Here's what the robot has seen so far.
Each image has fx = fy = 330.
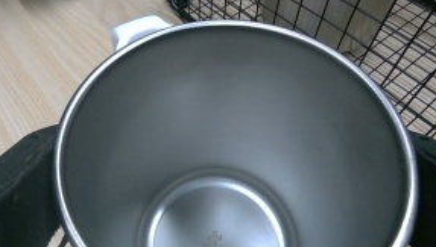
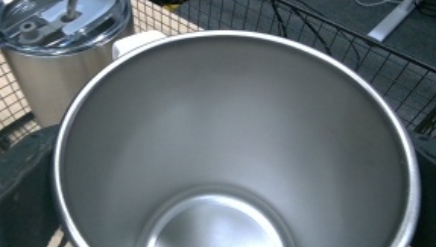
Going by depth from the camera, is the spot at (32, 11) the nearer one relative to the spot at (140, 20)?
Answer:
yes
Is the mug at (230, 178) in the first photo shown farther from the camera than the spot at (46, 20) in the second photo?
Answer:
no
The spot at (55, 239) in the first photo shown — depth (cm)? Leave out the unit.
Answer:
16.0
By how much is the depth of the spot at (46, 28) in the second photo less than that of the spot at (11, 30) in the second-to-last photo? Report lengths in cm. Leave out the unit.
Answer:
6.5
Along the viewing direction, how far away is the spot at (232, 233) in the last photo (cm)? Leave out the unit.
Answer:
11.5
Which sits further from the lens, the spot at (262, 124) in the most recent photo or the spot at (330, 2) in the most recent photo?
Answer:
spot at (330, 2) in the most recent photo
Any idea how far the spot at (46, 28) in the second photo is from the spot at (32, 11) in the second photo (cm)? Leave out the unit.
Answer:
1.6
